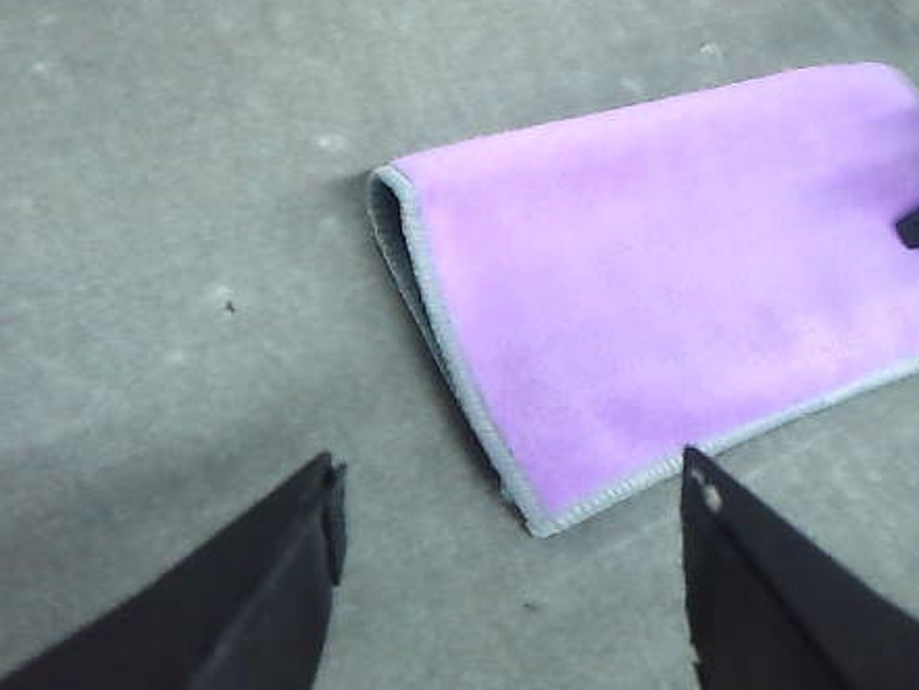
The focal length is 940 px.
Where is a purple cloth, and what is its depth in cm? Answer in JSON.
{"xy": [636, 282], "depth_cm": 32.3}
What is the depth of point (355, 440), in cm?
27.5
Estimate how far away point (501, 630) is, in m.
0.263
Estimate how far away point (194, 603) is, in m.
0.087
